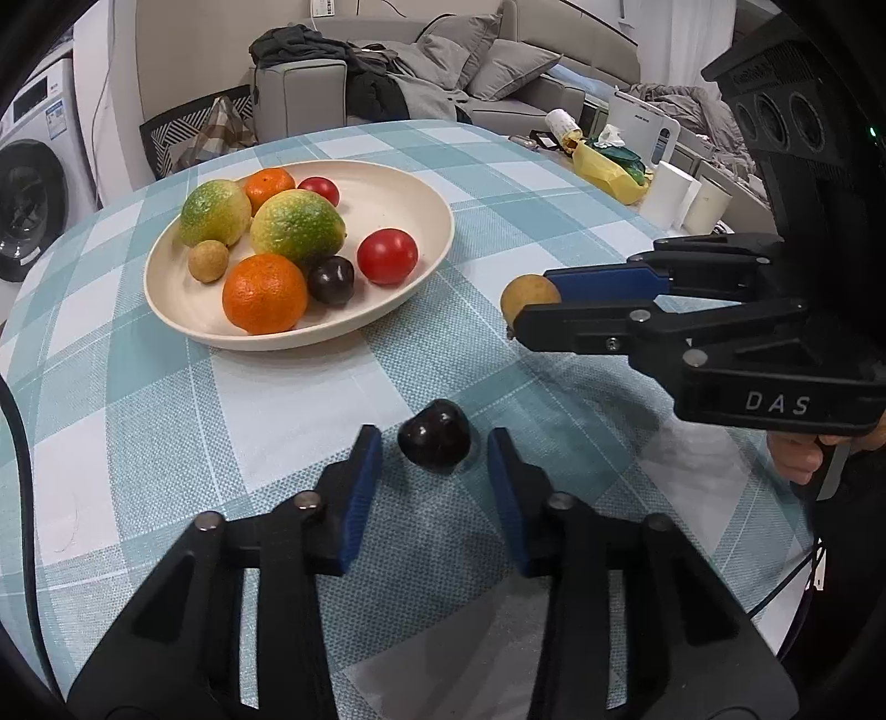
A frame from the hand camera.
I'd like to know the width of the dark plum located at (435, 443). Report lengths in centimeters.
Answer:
2.6 cm.
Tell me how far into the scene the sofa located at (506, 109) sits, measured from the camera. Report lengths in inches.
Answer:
43.1 in.
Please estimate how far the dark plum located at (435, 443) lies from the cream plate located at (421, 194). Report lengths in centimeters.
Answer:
17.9 cm.
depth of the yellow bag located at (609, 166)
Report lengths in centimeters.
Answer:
51.1 cm.
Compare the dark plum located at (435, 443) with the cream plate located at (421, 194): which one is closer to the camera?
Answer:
The dark plum.
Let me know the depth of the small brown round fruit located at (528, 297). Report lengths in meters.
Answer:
0.133 m.
